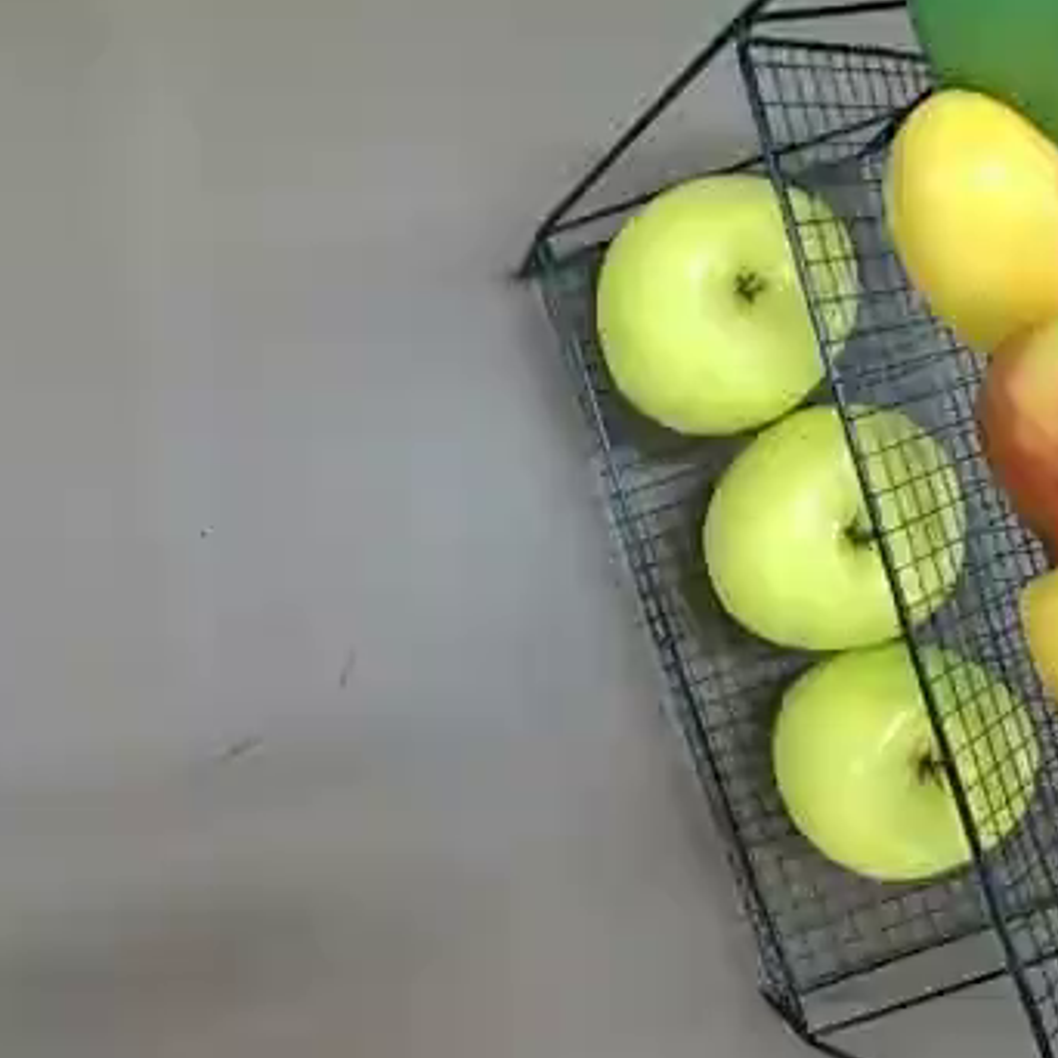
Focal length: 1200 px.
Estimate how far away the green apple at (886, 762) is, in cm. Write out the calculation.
Physical size: about 11.3 cm
Edge pixels: (774, 762), (1037, 762)
Size in pixels = 1037 - 774 = 263 px
Distance from the camera = focal length * physical size / size in pixels = 1200 * 11.3 / 263 = 51.6 cm
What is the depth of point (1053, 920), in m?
0.613
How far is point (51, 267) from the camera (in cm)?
59.4
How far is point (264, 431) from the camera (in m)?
0.601
